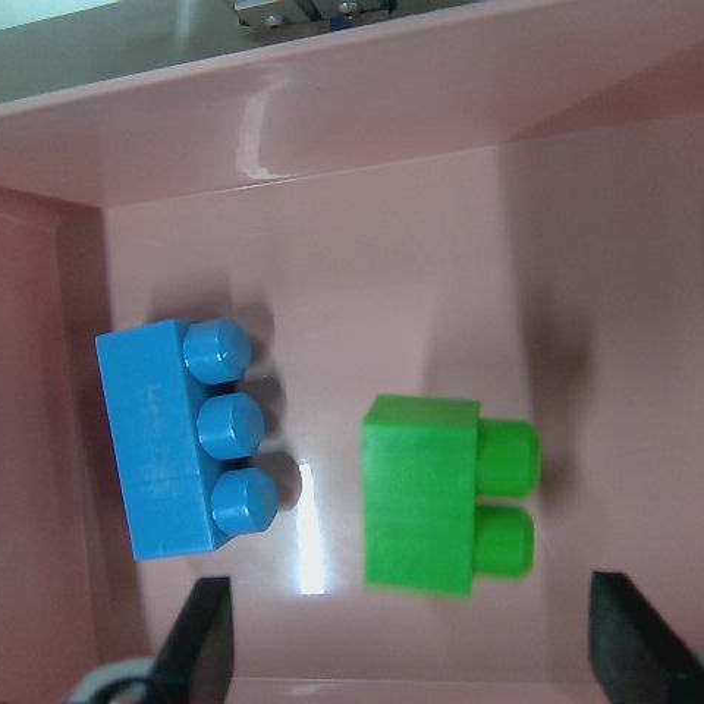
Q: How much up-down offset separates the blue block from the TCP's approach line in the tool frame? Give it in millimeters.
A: up 15 millimeters
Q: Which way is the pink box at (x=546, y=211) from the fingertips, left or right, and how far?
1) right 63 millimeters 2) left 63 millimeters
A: 1
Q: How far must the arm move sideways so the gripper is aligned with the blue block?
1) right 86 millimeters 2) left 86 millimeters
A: 2
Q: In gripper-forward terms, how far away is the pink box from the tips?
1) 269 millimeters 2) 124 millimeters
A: 2
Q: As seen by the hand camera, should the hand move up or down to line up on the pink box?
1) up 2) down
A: 1
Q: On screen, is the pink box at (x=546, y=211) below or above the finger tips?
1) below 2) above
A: 2
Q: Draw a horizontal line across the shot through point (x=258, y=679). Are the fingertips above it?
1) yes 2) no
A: 1
